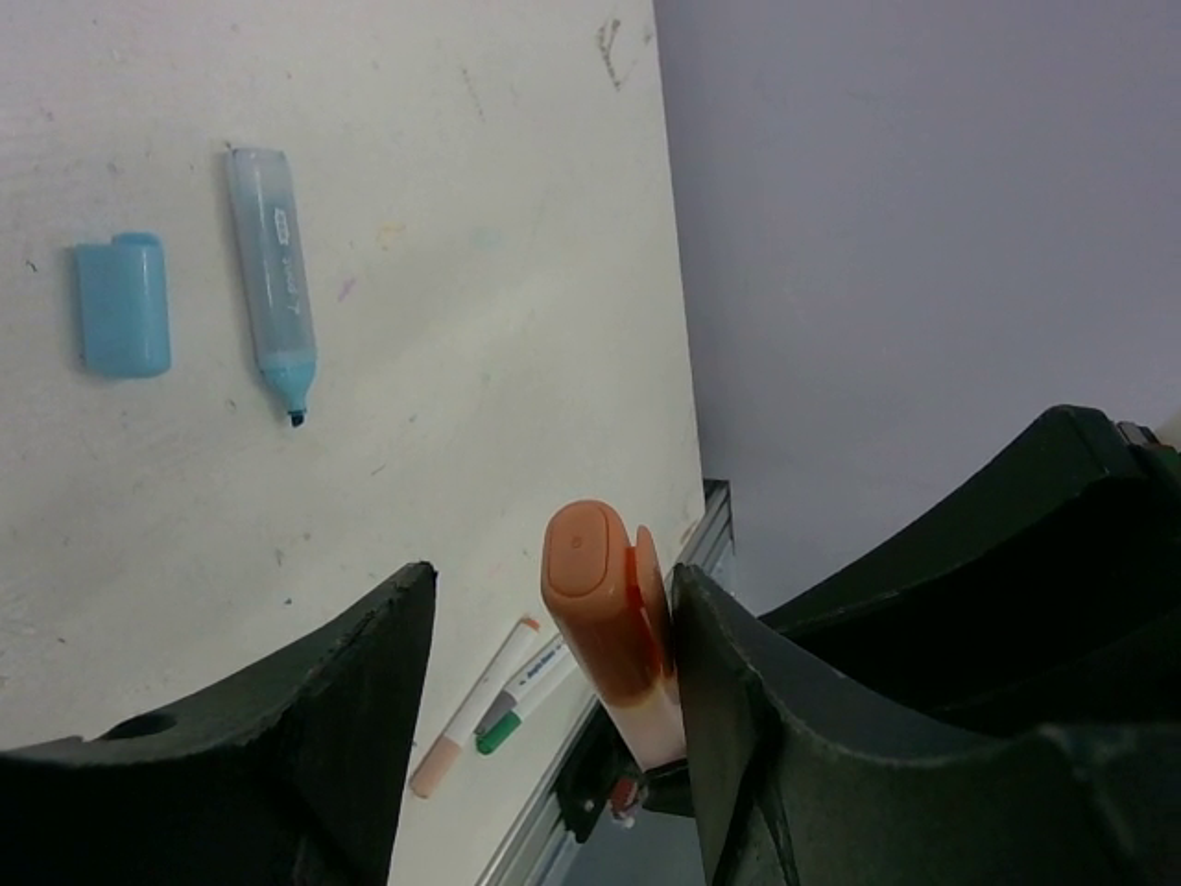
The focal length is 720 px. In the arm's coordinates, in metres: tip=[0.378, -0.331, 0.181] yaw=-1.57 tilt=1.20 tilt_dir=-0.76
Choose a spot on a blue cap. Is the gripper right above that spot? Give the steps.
Blue cap: pixel (120, 275)
Going straight down, the gripper lands at: (108, 495)
Error right in the image ≈ -0.001 m
Error up in the image ≈ 0.068 m
Image right, in the arm's axes = (cos(yaw), sin(yaw)) = (cos(-1.57), sin(-1.57)) = (0.001, -1.000)
Image up, in the arm's axes = (-sin(yaw), cos(yaw)) = (1.000, 0.001)
Move = error right × image right + error up × image up = -0.001 × (0.001, -1.000) + 0.068 × (1.000, 0.001) = (0.068, 0.001) m
Goal = tip + move = (0.378, -0.331) + (0.068, 0.001) = (0.446, -0.330) m
Length of the move = √(0.068² + 0.001²) = 0.068 m
Lined up (within 0.02 m)? 0.068 ≥ 0.02, so no
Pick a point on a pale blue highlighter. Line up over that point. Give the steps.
Pale blue highlighter: pixel (261, 174)
Going straight down, the gripper lands at: (108, 495)
Error right in the image ≈ 0.051 m
Error up in the image ≈ 0.110 m
Image right, in the arm's axes = (cos(yaw), sin(yaw)) = (cos(-1.57), sin(-1.57)) = (0.001, -1.000)
Image up, in the arm's axes = (-sin(yaw), cos(yaw)) = (1.000, 0.001)
Move = error right × image right + error up × image up = 0.051 × (0.001, -1.000) + 0.110 × (1.000, 0.001) = (0.110, -0.051) m
Goal = tip + move = (0.378, -0.331) + (0.110, -0.051) = (0.488, -0.382) m
Length of the move = √(0.110² + (-0.051)²) = 0.121 m
Lined up already (within 0.02 m)? 0.121 ≥ 0.02, so no
